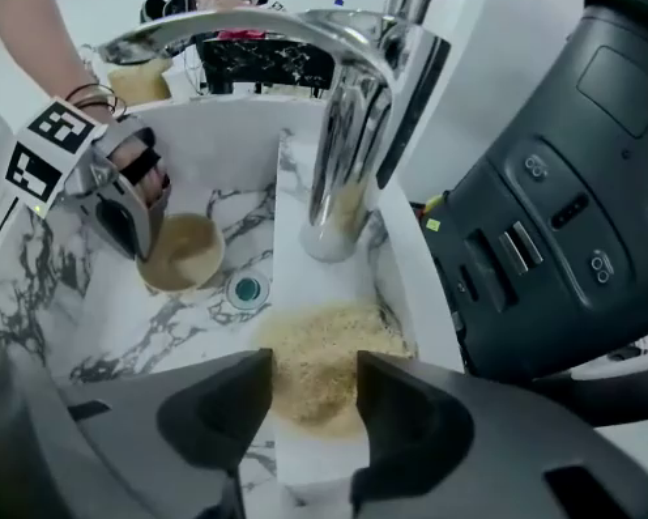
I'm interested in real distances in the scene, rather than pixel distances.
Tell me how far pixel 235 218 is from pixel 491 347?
62.3cm

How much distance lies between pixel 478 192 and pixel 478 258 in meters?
0.165

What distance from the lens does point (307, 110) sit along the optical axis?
0.778 feet

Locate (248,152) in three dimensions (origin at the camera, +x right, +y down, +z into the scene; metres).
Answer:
(-0.125, -0.179, 0.293)

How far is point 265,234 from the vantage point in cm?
32.5

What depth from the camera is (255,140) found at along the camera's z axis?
0.275 m

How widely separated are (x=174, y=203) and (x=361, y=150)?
0.384m

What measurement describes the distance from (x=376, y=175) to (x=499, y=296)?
483 millimetres

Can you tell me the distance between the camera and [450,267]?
504 mm

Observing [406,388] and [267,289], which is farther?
[267,289]

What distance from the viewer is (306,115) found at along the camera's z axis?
24.2 centimetres

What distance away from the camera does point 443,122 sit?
47.0 cm

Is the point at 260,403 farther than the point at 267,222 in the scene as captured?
No

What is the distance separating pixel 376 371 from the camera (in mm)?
77

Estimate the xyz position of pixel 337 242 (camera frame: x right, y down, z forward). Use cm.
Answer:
(0.9, -1.1, 12.8)

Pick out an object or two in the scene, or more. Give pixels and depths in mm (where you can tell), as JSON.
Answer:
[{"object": "bowl", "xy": [180, 250], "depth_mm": 262}, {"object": "yellowish scrub sponge", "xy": [319, 368]}, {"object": "drain", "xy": [247, 289], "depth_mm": 276}, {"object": "faucet", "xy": [348, 139], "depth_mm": 87}, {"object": "black appliance", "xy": [582, 220]}]

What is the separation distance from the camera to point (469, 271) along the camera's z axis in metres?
0.447

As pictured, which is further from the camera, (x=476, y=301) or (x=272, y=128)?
(x=476, y=301)
